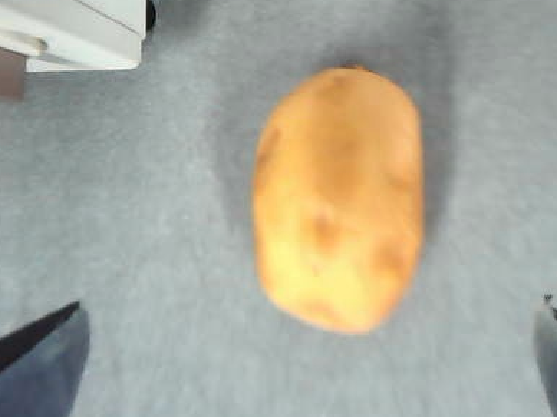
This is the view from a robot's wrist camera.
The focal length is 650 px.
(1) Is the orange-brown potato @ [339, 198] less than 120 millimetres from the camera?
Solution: No
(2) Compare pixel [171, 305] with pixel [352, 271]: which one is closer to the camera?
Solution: Pixel [352, 271]
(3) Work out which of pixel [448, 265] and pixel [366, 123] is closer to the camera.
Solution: Pixel [366, 123]
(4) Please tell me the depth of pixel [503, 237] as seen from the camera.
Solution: Approx. 252 millimetres
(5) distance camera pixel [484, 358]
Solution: Approx. 253 millimetres
